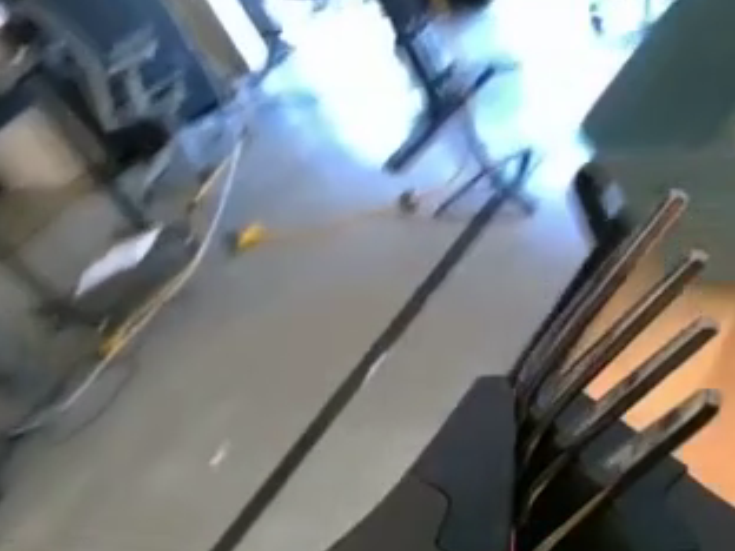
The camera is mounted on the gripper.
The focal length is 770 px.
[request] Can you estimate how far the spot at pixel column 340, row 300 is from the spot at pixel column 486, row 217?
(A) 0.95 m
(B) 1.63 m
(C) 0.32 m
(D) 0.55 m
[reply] D
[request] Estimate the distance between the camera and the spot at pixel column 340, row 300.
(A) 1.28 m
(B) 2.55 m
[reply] B
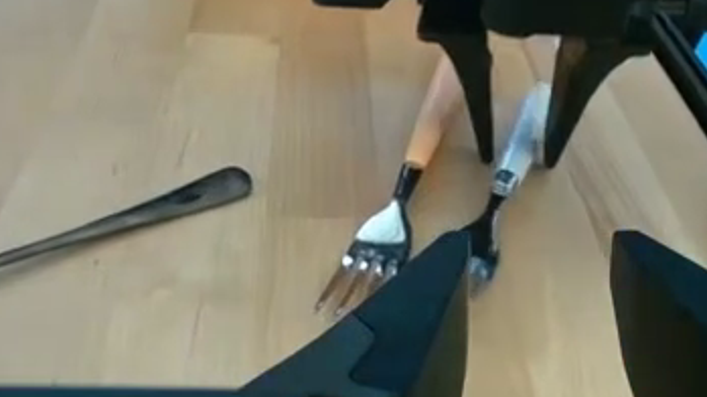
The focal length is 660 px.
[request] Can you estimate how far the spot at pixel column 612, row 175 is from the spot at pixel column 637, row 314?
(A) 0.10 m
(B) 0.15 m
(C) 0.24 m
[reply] C
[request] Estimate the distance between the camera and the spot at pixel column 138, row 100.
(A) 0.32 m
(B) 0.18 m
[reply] A
